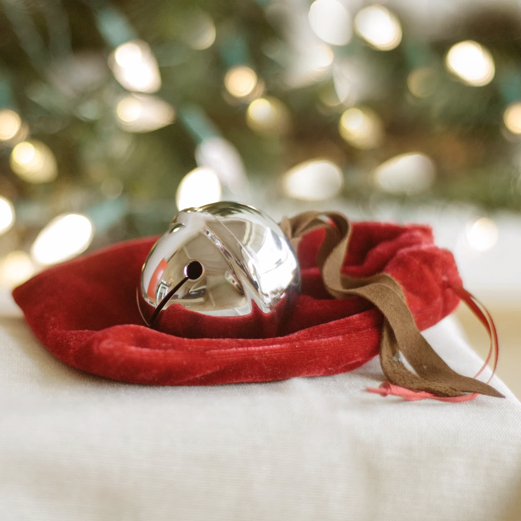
Hey, how wide's the silver sleigh bell? Use mm. Tell me briefly.
Maybe 51 mm.
Quick question, how long is the red velvet pouch? Use mm. Tell me briefly.
I'd guess 146 mm.
Give me the range from the camera to the red velvet pouch. Use mm. Tell me briefly.
Close to 251 mm.
